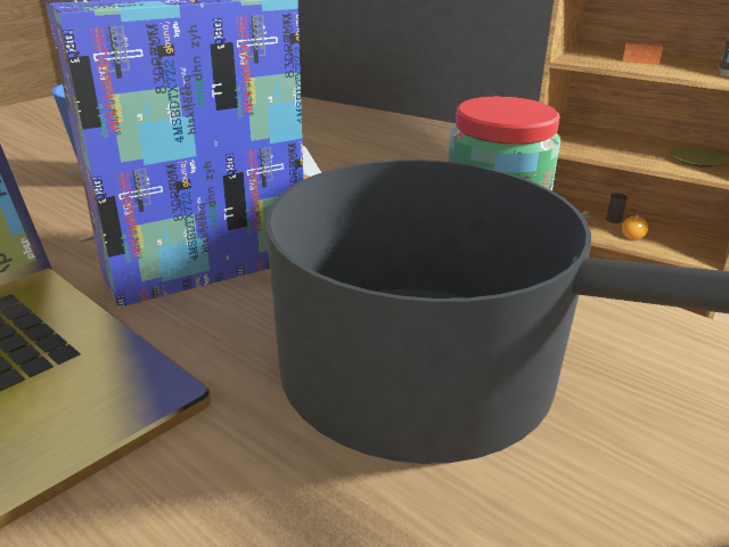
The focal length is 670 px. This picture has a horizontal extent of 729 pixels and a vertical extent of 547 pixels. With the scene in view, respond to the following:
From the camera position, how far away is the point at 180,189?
1.697 feet

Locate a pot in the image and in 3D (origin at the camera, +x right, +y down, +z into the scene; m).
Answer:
(439, 349), at (0.039, 0.040, 0.352)

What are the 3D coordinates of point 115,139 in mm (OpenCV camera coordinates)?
(-176, -95, 476)

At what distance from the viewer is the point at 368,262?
0.54 metres

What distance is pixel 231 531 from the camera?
13.88 inches

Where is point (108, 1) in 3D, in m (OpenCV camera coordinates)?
(-0.177, -0.188, 0.465)

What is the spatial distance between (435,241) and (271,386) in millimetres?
177

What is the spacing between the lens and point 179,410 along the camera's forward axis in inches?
16.38

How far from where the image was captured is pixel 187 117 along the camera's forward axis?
49.5cm

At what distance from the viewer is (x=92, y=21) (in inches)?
17.13

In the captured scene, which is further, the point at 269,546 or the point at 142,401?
the point at 142,401

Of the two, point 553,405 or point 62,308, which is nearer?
point 553,405

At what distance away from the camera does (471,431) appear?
1.268ft

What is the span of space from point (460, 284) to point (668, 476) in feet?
0.70

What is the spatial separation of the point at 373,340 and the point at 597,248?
80.13 inches

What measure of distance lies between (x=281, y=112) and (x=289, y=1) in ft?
0.27

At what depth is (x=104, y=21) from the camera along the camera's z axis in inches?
17.26

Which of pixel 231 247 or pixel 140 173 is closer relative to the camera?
pixel 140 173
